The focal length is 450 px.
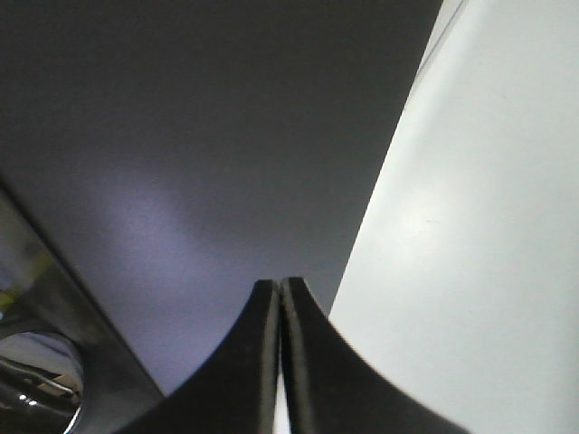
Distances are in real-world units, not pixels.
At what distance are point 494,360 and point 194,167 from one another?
96.1cm

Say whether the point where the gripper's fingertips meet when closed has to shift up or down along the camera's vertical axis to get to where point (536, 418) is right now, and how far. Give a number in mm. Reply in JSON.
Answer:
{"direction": "down", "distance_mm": 445}

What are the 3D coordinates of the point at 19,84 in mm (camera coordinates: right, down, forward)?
(-172, -76, 294)

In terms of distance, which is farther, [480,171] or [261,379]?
[480,171]

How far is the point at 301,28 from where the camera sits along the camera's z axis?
1.151ft

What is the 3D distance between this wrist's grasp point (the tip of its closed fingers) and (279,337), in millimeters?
26

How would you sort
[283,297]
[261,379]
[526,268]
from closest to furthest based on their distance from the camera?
[261,379], [283,297], [526,268]

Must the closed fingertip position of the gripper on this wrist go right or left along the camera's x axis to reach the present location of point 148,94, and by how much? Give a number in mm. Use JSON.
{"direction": "left", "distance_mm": 102}

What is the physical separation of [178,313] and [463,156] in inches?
40.74

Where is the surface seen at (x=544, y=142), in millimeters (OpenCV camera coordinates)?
(716, -157, 1219)

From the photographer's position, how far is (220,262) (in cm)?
57.8

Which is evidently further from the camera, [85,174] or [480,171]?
[480,171]

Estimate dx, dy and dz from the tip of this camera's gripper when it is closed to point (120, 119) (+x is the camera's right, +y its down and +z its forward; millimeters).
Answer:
(-127, -93, 231)

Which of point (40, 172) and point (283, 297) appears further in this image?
point (40, 172)

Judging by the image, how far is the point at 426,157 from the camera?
1418 mm

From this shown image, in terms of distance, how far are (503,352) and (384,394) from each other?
1.165m

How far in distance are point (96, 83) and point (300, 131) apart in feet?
0.655

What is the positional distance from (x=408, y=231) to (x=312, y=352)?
54.41 inches

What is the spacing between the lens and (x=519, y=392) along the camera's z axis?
3.322 feet

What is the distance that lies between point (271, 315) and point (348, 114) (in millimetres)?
379

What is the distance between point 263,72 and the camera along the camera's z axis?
371 millimetres

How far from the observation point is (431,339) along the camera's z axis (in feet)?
3.930

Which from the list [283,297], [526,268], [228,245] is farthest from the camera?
[526,268]

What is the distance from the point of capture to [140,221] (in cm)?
45.8

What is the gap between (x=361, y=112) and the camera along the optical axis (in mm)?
455

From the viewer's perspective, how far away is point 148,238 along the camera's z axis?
0.485m

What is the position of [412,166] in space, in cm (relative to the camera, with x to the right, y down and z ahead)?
(42.3, -10.7, 143.4)
